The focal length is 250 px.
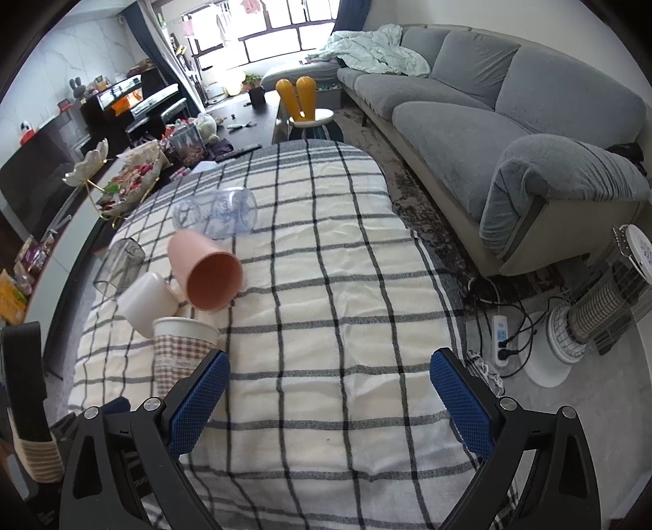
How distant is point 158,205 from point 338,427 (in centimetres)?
54.5

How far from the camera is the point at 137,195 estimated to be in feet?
1.764

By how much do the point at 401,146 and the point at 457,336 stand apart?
3.331 feet

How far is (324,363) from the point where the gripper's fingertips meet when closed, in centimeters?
10.9

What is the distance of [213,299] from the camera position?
274 millimetres

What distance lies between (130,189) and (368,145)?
4.311ft

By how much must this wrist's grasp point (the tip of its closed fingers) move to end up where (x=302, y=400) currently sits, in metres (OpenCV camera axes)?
(-0.026, 0.073, 0.082)

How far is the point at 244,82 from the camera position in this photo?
3194 mm

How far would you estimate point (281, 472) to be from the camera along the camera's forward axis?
0.567ft

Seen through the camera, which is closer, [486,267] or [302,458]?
[302,458]

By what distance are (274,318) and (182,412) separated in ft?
0.657

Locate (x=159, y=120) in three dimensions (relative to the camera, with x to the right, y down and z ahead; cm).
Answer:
(-169.9, -159.8, 167.8)

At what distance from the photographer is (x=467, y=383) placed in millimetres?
76

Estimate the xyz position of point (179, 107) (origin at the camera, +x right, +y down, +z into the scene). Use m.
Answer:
(-1.724, -1.986, 1.977)

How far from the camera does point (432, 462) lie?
0.163 metres

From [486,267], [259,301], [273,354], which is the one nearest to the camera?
[273,354]

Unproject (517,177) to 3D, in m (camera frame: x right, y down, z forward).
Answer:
(0.338, -0.186, 0.330)

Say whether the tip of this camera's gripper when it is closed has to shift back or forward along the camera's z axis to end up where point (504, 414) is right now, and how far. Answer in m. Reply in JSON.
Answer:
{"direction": "back", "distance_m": 0.073}

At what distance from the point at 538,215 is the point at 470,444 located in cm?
48.6

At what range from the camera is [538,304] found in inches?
26.69

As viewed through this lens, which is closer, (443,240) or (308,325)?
(308,325)

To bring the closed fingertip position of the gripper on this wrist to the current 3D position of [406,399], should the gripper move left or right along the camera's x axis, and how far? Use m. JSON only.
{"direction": "right", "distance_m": 0.067}

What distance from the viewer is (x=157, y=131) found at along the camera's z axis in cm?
175.6

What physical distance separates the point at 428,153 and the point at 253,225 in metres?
0.645

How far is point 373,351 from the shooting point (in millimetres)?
230

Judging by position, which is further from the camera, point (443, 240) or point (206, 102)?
point (206, 102)

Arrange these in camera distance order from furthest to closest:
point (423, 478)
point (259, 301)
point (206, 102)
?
point (206, 102) > point (259, 301) > point (423, 478)
